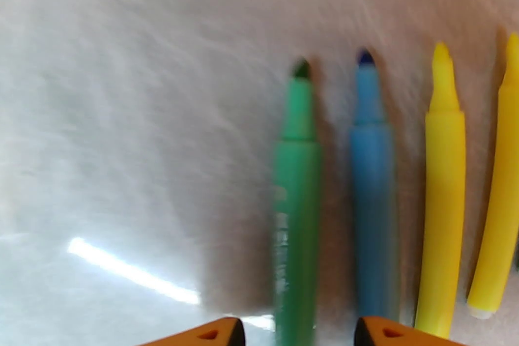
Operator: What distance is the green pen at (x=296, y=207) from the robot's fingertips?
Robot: 1.4 in
